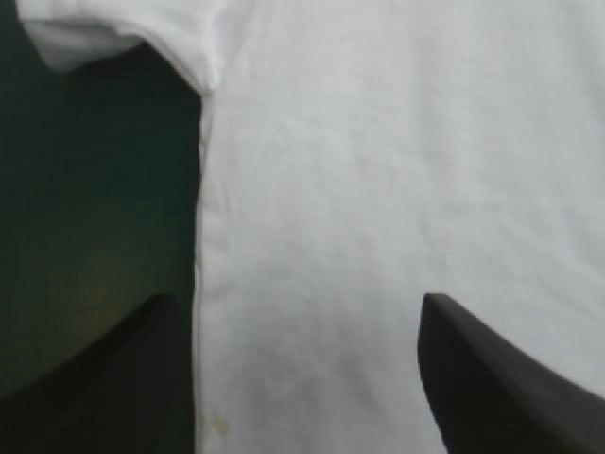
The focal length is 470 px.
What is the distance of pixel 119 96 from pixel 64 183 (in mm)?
37

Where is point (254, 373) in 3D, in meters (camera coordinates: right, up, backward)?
(-0.015, -0.059, -0.164)

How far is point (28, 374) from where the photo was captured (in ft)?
0.541

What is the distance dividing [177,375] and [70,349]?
0.225ft

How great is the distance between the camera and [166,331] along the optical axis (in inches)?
4.21

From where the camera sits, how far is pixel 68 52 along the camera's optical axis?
17.1cm

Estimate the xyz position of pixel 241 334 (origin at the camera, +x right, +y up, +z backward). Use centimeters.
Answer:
(-2.0, -4.6, -16.4)

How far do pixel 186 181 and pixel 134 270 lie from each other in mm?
36

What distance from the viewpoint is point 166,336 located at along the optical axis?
0.352 feet

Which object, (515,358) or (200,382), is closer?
(515,358)

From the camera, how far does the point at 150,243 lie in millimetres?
167

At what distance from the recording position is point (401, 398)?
160 millimetres

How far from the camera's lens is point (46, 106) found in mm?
172

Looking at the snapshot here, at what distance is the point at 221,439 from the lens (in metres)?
0.162

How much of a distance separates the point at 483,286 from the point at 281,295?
7.1 centimetres

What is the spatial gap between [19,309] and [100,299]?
0.029m

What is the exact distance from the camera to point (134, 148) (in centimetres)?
17.0

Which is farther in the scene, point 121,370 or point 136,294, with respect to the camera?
point 136,294

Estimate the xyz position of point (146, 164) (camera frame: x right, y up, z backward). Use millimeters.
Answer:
(-55, 14, -169)

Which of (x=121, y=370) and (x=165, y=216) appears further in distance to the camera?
(x=165, y=216)
